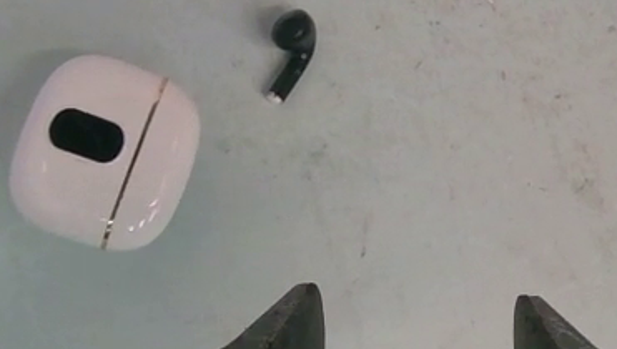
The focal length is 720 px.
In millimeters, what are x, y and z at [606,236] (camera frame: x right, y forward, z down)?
(119, 271, 25)

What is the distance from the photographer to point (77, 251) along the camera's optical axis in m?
0.222

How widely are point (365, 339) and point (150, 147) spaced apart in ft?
0.305

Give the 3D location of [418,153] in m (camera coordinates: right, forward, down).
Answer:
(0.040, 0.256, -0.007)

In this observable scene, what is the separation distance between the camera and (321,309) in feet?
0.753

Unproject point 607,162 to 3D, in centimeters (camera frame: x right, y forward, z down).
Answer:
(12.2, 27.8, -0.6)

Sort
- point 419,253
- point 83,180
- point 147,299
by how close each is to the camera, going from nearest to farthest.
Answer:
point 83,180 → point 147,299 → point 419,253

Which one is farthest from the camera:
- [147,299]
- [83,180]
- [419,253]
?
[419,253]

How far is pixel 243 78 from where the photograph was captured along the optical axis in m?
0.246

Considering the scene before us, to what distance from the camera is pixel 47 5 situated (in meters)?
0.235

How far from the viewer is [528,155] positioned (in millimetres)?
268

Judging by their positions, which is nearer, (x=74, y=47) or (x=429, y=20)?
(x=74, y=47)

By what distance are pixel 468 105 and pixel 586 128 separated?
0.054 m

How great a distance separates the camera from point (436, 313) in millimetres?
246

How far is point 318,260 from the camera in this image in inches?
9.43

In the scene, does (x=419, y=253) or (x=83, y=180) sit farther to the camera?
(x=419, y=253)

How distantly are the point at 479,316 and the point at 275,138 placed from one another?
0.314 feet

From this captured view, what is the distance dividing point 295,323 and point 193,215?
106mm

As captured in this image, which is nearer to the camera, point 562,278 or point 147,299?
point 147,299

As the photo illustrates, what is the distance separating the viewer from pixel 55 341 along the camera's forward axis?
8.49 inches

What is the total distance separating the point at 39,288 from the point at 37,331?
0.012 m

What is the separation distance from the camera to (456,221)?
0.837 feet

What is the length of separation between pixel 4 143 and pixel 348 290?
4.41 inches
